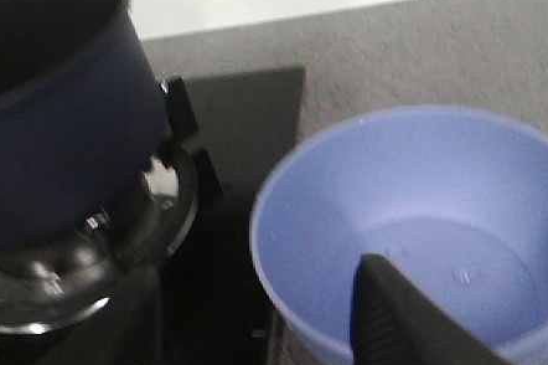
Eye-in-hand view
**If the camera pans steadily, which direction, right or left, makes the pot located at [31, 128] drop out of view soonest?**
Right

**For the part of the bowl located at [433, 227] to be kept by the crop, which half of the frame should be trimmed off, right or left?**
Left

